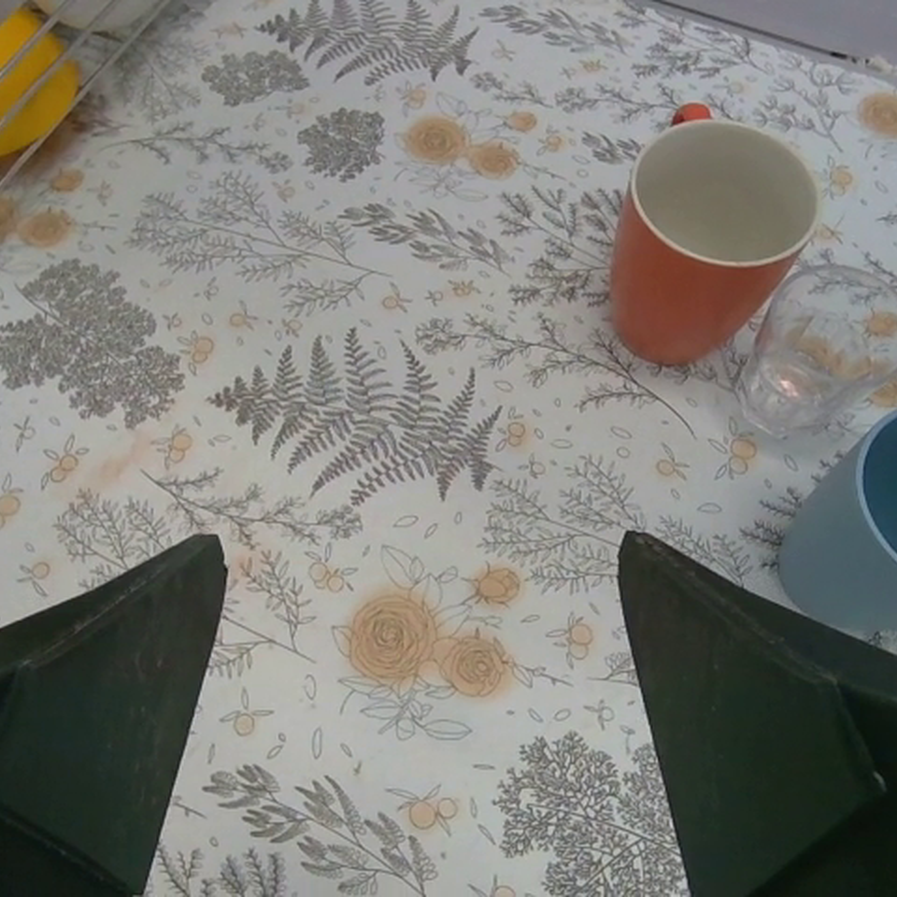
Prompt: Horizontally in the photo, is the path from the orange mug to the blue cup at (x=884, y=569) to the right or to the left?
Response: right

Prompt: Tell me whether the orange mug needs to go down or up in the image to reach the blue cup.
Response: down

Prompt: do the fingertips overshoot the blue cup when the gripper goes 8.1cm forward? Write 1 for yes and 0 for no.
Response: 1

